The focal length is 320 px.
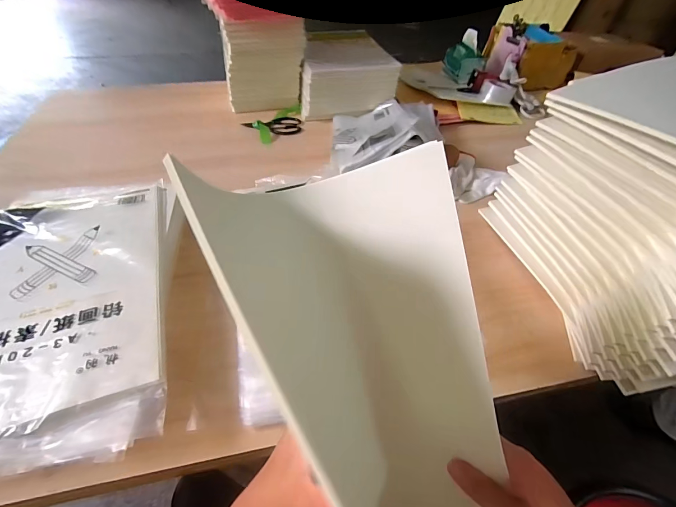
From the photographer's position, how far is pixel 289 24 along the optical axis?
2.823 feet

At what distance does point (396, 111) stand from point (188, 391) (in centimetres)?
82.6

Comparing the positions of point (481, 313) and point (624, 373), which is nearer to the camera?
point (624, 373)

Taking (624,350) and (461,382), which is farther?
(624,350)

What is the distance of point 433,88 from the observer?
3.553ft

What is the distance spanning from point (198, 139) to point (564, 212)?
98.3 centimetres

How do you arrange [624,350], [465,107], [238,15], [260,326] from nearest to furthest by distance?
[260,326], [624,350], [238,15], [465,107]

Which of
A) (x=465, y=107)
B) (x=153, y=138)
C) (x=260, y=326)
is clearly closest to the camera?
(x=260, y=326)

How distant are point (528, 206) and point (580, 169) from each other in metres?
0.116

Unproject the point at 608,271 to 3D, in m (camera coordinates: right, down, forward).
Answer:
(0.398, 0.027, 0.467)

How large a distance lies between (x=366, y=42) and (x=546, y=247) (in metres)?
0.915

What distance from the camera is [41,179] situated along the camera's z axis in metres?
0.909

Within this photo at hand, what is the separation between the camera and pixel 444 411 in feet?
0.918

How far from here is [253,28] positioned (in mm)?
850

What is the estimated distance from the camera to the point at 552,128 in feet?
1.725

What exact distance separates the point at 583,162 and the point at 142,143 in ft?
3.282

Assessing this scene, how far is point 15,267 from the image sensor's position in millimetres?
504

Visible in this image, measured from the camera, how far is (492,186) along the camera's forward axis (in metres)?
0.753

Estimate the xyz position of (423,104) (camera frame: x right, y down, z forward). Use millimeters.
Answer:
(254, -439, 935)

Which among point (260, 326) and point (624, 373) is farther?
point (624, 373)

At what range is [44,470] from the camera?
0.377 meters

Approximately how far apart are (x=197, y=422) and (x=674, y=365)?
2.001ft

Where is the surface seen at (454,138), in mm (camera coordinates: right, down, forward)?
(355, -352, 967)
